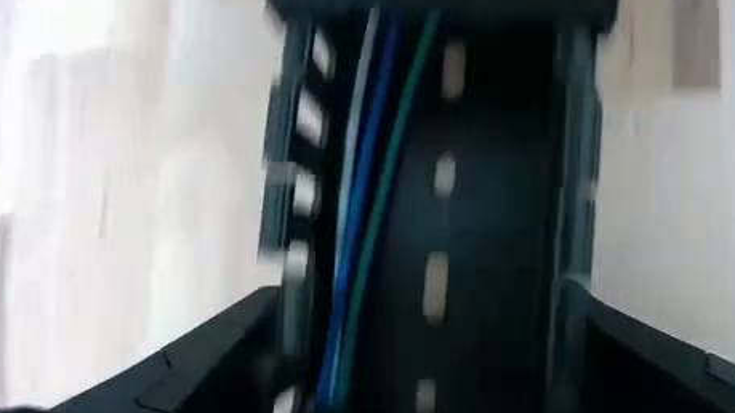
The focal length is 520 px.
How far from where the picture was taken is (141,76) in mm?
142

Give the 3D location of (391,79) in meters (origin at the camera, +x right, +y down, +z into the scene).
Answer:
(0.005, -0.025, 0.102)

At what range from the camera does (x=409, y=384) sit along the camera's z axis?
9.9 centimetres

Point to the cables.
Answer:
(353, 220)

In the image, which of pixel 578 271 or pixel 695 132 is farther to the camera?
pixel 695 132

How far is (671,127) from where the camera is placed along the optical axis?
11.2 cm

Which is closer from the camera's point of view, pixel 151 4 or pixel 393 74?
pixel 393 74

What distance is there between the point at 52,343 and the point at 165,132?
0.064 metres

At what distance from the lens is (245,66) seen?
135 millimetres

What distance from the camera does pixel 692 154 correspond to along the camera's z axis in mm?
110

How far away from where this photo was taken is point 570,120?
0.085 metres

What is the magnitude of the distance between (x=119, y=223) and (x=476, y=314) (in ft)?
0.315

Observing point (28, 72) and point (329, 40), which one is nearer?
point (329, 40)

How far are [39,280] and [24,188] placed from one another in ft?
0.087

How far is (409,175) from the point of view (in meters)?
0.103

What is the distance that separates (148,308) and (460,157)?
0.088 m

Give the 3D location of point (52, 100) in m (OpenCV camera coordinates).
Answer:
(-0.088, -0.030, 0.147)

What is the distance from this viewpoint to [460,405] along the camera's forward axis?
3.81 inches
